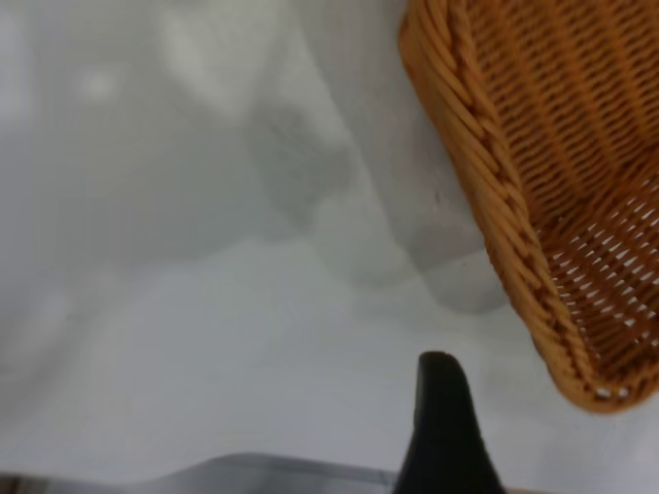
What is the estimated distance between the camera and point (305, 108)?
270mm

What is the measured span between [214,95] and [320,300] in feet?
0.345

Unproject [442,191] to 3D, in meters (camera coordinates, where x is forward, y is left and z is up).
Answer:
(0.305, -0.051, 0.030)

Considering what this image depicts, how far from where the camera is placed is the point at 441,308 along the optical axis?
0.325m

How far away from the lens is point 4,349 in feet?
0.844

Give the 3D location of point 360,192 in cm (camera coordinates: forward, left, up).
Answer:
(29.0, -1.1, 2.8)

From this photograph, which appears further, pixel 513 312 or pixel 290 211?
pixel 513 312

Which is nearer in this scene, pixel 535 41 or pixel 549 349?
pixel 549 349

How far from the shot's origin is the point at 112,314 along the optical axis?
26.8 cm

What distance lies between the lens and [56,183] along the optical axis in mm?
246

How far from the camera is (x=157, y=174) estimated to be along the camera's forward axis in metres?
0.257

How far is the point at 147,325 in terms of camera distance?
0.274 m

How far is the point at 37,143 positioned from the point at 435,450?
20.7cm

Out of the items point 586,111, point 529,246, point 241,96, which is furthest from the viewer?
point 586,111

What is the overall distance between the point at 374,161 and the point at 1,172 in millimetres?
151

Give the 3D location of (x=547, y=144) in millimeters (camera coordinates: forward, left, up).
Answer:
(304, -101, 53)

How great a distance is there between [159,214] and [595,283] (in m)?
0.203

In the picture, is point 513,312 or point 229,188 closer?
point 229,188

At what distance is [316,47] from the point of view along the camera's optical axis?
265 mm

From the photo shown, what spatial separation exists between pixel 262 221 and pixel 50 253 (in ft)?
0.281

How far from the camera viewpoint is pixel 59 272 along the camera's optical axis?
0.256 m

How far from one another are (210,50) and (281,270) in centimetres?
9.8

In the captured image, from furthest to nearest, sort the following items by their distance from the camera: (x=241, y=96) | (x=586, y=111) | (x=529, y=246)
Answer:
(x=586, y=111) → (x=241, y=96) → (x=529, y=246)
